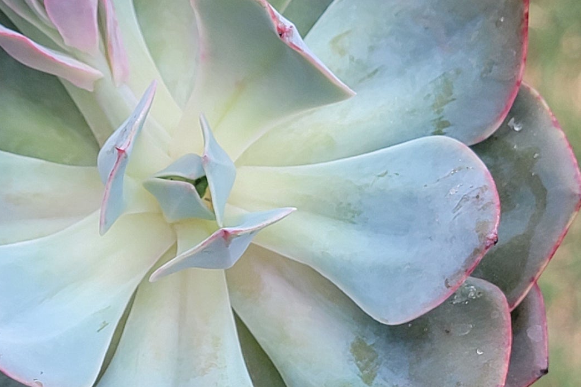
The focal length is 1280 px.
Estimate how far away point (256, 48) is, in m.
0.16
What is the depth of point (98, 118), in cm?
17.8
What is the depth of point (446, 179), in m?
0.16
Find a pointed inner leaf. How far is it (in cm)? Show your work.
Pixel: (120, 160)
Endpoints: (100, 234), (153, 81)
Apparent size = √((153 - 100)² + (234 - 81)²) = 162 px
Actual size ≈ 2.0 cm
Distance = focal length × actual size / apparent size = 1280 × 2.0 / 162 = 15.8 cm
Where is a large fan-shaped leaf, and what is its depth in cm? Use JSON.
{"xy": [376, 362], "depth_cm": 17.0}
